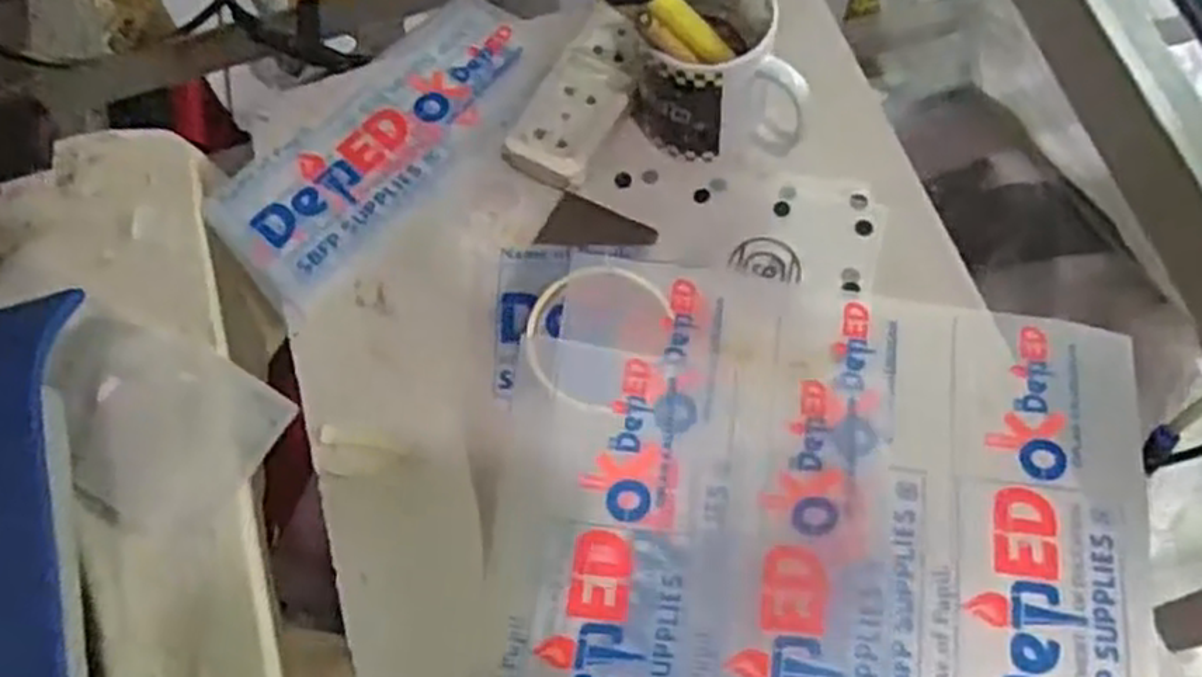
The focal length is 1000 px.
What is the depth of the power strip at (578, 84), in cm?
64.8
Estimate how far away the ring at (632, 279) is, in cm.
58.3
